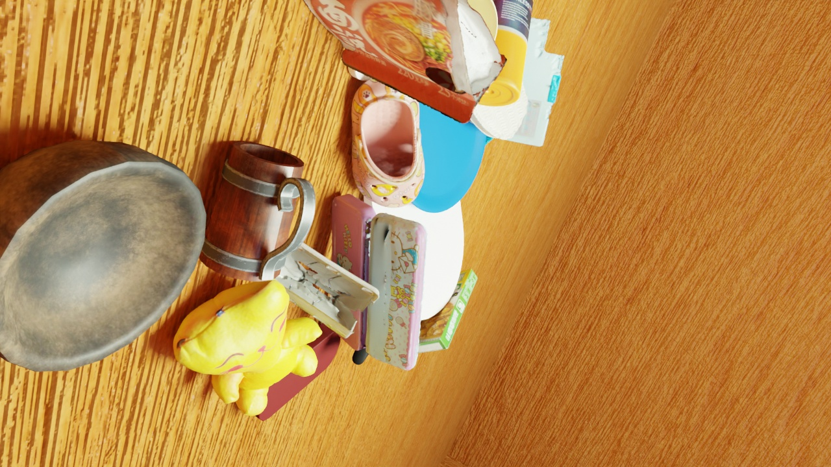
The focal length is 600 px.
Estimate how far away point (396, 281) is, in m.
0.745
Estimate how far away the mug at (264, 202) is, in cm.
54.9
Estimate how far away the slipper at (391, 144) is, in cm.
71.7
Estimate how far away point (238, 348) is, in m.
0.630
